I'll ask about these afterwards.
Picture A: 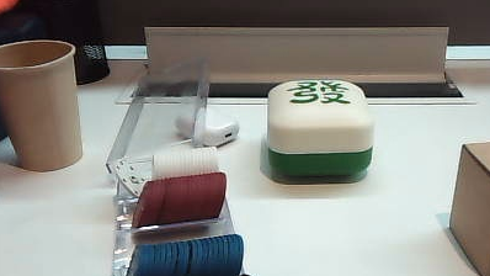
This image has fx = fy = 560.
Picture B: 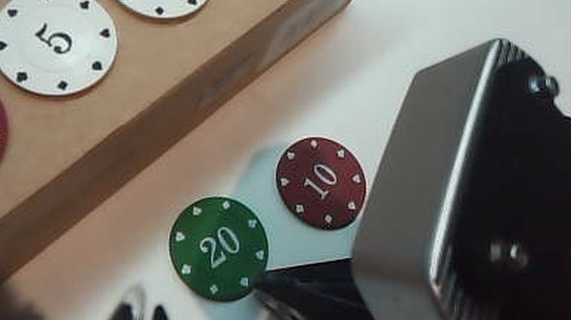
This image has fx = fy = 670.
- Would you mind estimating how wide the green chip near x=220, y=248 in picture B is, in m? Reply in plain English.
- Around 0.038 meters across.
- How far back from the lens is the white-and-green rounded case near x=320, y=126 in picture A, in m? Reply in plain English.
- Maybe 0.432 meters.
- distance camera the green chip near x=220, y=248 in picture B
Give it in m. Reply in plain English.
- The depth is 0.258 meters.
